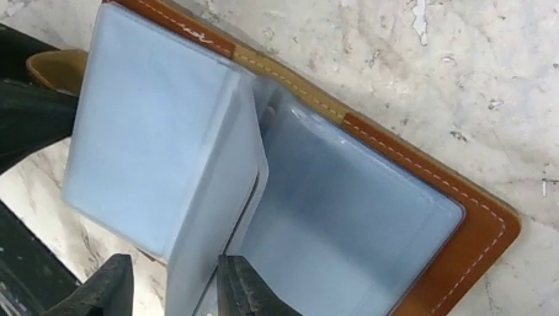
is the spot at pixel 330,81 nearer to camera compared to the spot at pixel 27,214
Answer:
Yes
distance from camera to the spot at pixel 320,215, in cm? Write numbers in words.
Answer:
Eighteen centimetres
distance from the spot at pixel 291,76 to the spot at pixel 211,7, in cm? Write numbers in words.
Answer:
Four centimetres
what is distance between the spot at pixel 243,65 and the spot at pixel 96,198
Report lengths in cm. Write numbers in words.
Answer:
Nine centimetres
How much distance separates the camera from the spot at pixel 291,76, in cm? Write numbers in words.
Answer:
Eighteen centimetres
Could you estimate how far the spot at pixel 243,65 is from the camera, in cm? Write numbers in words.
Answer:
Eighteen centimetres
